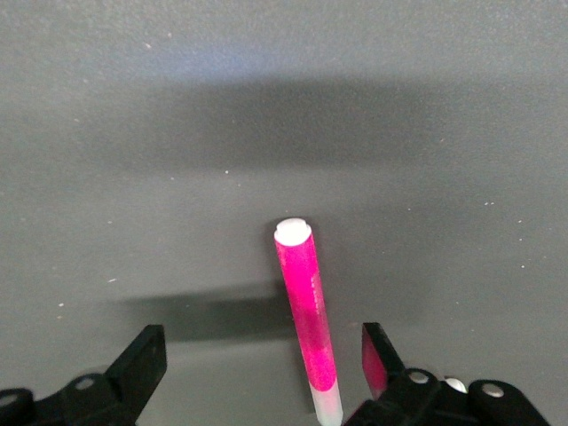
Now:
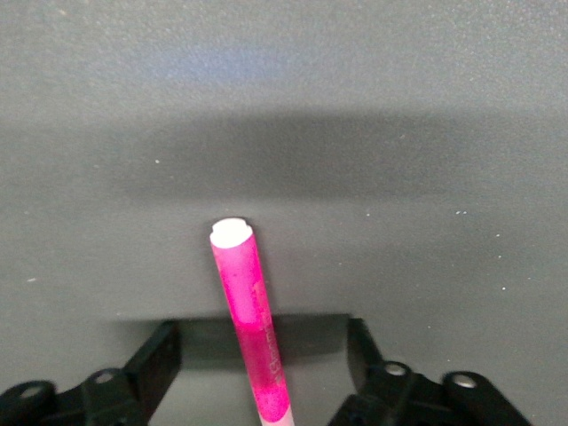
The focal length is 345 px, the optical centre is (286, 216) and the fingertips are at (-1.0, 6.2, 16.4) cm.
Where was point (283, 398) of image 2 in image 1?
[331, 368]
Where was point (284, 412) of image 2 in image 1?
[332, 383]
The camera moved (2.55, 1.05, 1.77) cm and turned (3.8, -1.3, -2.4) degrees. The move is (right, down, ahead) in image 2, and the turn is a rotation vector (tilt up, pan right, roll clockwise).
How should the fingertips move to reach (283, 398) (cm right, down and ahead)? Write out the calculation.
Match in image 1: (331, 368)
Lens distortion: small
With the camera's turn undone = (331, 368) rotated by (-3.8, 1.3, 2.4) degrees = (333, 399)
Parallax in x = 333 - 283 = 50 px
Pixels from centre = 333 - 286 = 47 px
Depth = (focal length * move right - pixels from centre * move ahead) / parallax = (345 * 2.55 - 47 * 1.77) / 50 = (879.75 - 83.19) / 50 = 796.56 / 50 = 15.9 cm
Right of the camera = (x - centre x) * depth / focal length = (283 - 286) * 15.9 / 345 = -0.1 cm
Down from the camera = (y - centre y) * depth / focal length = (398 - 216) * 15.9 / 345 = 8.4 cm
From the fingertips = (right, down, depth) - fingertips = (-0.1, 8.4, 15.9) - (-1.0, 6.2, 16.4) = (0.9, 2.2, -0.5) cm
Would closing now pinch that exact spot? no
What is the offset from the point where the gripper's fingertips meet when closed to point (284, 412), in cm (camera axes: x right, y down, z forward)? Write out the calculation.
Match in image 1: (332, 383)
Lens distortion: small
With the camera's turn undone = (332, 383) rotated by (-3.8, 1.3, 2.4) degrees = (334, 415)
Parallax in x = 334 - 284 = 50 px
Pixels from centre = 334 - 286 = 48 px
Depth = (focal length * move right - pixels from centre * move ahead) / parallax = (345 * 2.55 - 48 * 1.77) / 50 = (879.75 - 84.96) / 50 = 794.79 / 50 = 15.9 cm
Right of the camera = (x - centre x) * depth / focal length = (284 - 286) * 15.9 / 345 = -0.1 cm
Down from the camera = (y - centre y) * depth / focal length = (412 - 216) * 15.9 / 345 = 9.0 cm
From the fingertips = (right, down, depth) - fingertips = (-0.1, 9.0, 15.9) - (-1.0, 6.2, 16.4) = (0.9, 2.8, -0.5) cm
Would closing now pinch that exact spot? no
